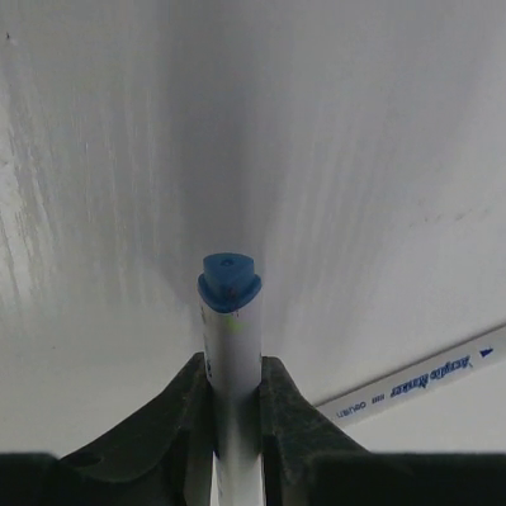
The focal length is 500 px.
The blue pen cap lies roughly 5.3 cm from the fingertips.
